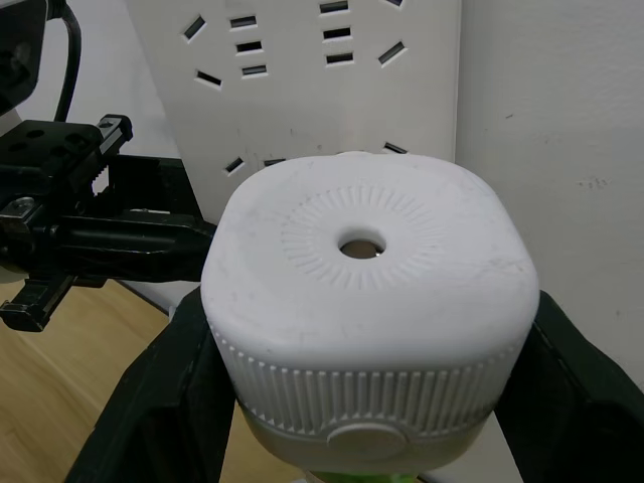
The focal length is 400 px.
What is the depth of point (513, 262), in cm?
6.6
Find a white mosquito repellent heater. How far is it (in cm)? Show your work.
Position in the image: (369, 286)
Endpoints: (205, 308), (533, 318)
Span in the image = √((533 - 205)² + (318 - 308)²) = 328 px
True span ≈ 5.2 cm
Depth = focal length × true span / span in the image = 400 × 5.2 / 328 = 6.3 cm
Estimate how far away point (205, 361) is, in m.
0.067
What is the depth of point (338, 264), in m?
0.067
